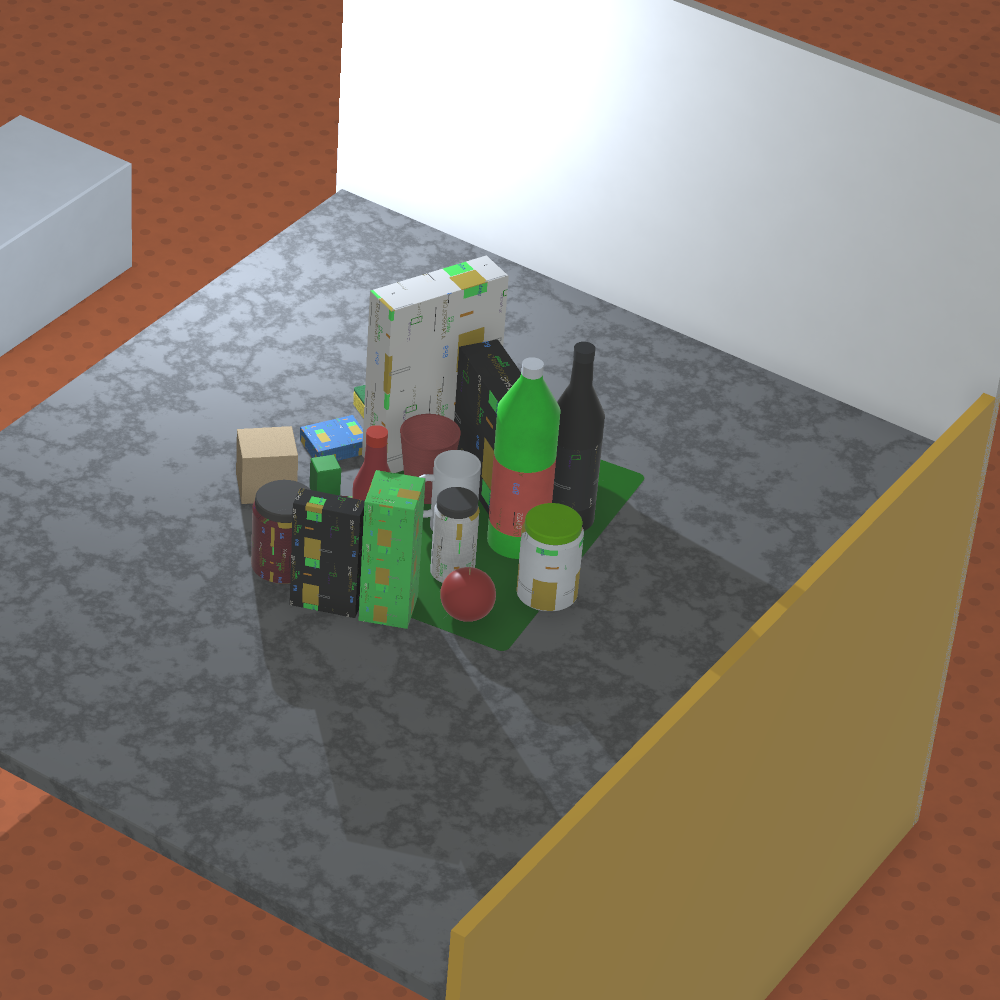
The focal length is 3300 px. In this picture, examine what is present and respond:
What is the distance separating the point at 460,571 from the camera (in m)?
4.563

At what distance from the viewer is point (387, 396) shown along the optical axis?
15.562 ft

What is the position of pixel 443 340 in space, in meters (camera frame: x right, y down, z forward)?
(-0.081, -0.229, 4.743)

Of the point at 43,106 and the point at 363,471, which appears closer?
the point at 363,471

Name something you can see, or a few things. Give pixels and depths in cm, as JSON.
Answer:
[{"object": "box", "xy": [333, 438], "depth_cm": 485.9}, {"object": "cup", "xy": [426, 444], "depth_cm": 480.5}]

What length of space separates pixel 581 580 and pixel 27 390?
186.6 centimetres

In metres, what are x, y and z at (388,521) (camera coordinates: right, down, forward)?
(-0.151, 0.029, 4.457)

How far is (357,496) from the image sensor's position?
457.9cm

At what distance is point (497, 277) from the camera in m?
4.737

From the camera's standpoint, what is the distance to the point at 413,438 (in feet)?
15.716

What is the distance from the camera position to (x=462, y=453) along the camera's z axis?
4713 mm

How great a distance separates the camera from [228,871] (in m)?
4.169

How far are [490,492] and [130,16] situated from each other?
2.913m

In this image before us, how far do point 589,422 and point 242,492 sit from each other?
517 mm

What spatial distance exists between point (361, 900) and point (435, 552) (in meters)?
0.648

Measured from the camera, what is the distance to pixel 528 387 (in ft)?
14.932
